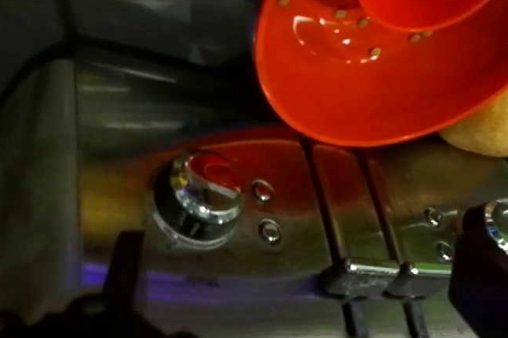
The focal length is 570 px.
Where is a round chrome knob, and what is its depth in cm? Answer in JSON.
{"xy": [197, 187], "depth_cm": 20.9}
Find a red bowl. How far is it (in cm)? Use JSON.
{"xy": [370, 86], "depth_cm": 28.4}
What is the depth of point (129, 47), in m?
0.273
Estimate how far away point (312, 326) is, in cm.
21.5
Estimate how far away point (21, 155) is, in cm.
21.9
